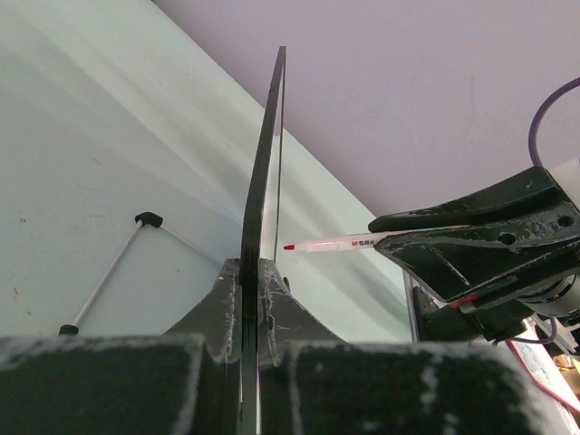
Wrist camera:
Is the surface at (336,154) at a shallower depth than the surface at (129,401)? Reply YES or NO.
NO
Give the depth of the surface at (514,50) relative to the camera.
71.0 cm
How much further away from here is the surface at (484,46) than the surface at (244,287)?
60.5 cm
Who is nearer to the camera, the surface at (347,54) or the surface at (159,35)?
the surface at (159,35)
